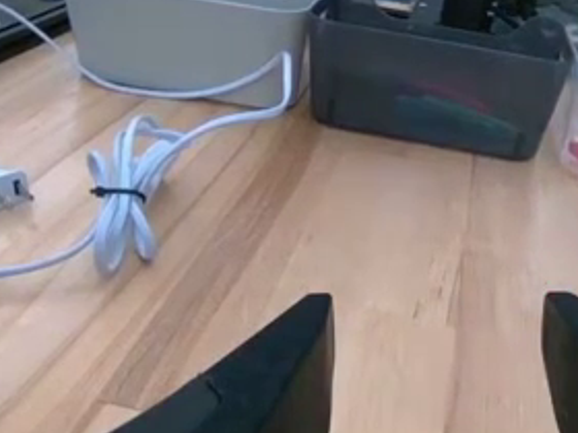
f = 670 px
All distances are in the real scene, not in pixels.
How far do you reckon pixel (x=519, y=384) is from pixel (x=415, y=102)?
~25.0 cm
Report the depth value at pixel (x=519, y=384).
~29.5 cm
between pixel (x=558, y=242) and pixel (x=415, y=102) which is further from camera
Pixel (x=415, y=102)
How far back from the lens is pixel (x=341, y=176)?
~45.3 cm
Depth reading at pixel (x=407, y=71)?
~47.3 cm
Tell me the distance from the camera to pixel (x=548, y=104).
~45.7 cm
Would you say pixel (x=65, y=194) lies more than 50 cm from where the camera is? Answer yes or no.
No
